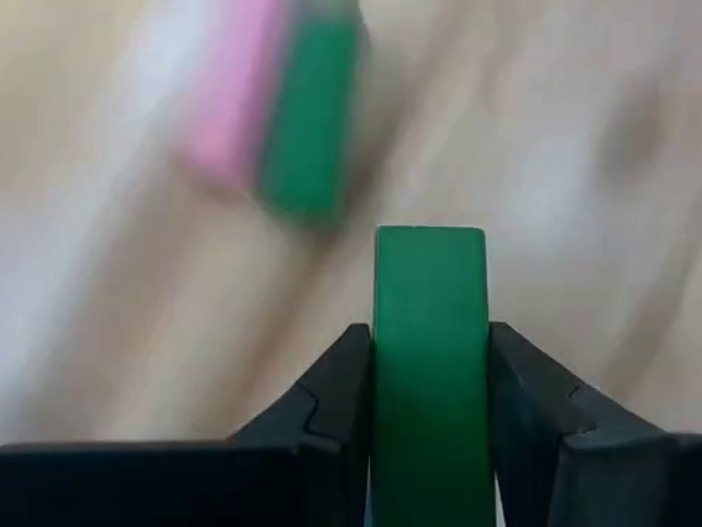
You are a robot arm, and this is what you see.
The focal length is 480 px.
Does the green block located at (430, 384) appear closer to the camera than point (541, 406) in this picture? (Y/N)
N

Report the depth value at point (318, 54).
about 16.0 cm

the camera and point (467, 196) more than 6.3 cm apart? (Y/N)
Y

